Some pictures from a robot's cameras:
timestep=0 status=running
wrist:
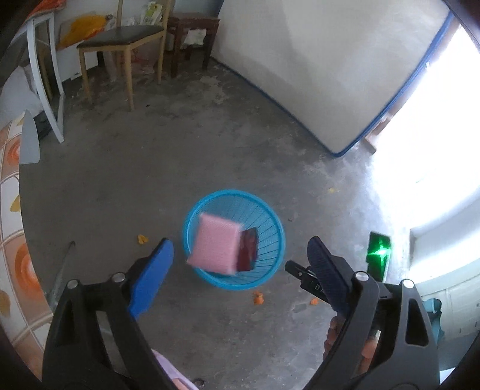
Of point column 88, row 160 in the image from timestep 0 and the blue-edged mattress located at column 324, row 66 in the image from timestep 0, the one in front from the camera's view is point column 88, row 160 in the image from timestep 0.
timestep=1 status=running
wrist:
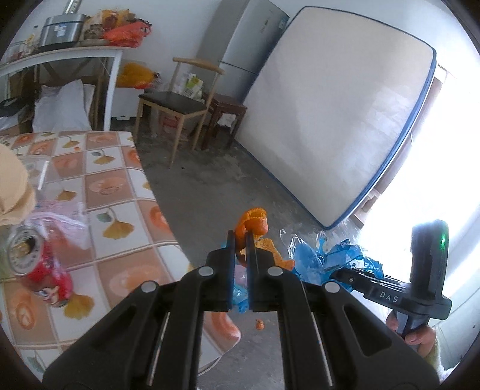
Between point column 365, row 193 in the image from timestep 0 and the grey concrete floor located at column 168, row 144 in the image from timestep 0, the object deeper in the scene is point column 365, row 193 in the image from timestep 0.
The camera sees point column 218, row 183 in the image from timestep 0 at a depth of 73.6 cm.
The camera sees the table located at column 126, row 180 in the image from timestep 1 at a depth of 31.7 cm.
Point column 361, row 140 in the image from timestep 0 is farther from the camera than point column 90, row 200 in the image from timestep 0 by 83.0 cm.
